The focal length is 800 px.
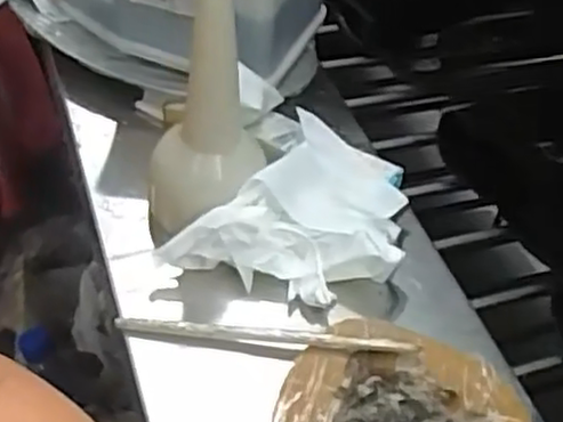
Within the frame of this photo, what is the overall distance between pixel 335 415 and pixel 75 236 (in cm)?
63.3

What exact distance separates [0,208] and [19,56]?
0.225m

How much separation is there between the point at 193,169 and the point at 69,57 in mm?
187

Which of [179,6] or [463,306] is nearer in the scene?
[463,306]

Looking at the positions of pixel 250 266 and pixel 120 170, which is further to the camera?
pixel 120 170

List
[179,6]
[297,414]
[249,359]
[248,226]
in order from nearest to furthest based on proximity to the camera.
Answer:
1. [297,414]
2. [248,226]
3. [179,6]
4. [249,359]

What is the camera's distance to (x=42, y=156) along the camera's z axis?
1117mm

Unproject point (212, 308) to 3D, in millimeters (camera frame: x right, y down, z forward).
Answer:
(-50, 71, 584)

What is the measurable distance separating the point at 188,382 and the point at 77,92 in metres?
0.394

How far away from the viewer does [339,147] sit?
64.0 centimetres

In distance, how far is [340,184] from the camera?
61.8 centimetres

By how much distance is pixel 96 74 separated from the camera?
69.5cm

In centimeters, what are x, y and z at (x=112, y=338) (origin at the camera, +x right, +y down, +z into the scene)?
(-19.5, 14.7, 93.0)

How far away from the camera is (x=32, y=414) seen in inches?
13.89

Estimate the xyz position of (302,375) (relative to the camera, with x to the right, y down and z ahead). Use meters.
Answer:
(0.013, 0.106, 0.514)

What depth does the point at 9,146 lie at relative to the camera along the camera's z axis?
1.110m

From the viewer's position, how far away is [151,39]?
71.5cm

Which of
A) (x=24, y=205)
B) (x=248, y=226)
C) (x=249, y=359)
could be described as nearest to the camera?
(x=248, y=226)

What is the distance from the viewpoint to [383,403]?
1.615 feet

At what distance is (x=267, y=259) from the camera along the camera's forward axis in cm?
55.8

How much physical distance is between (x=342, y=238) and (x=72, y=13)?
0.373 metres

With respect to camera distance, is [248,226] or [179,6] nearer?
[248,226]

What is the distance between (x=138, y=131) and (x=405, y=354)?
0.310 meters
